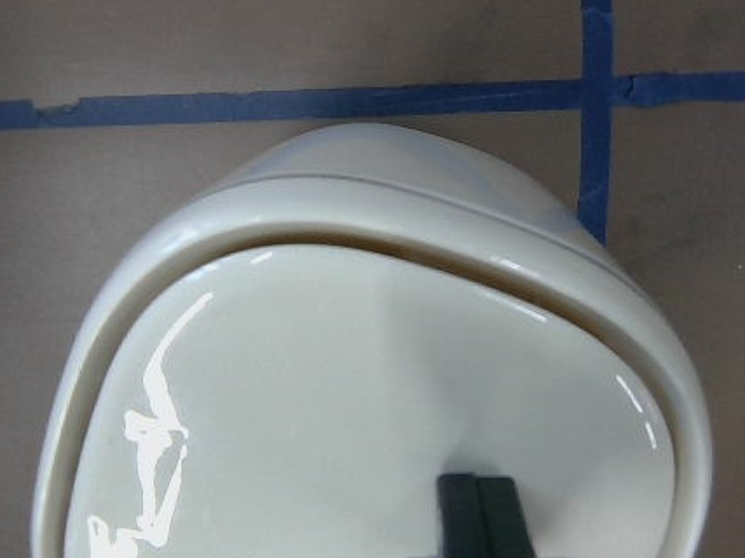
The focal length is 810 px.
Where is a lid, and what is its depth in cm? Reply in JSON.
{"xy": [290, 398], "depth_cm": 14.7}
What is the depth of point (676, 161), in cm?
27.5
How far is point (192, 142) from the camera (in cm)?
27.4
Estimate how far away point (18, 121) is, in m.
0.273
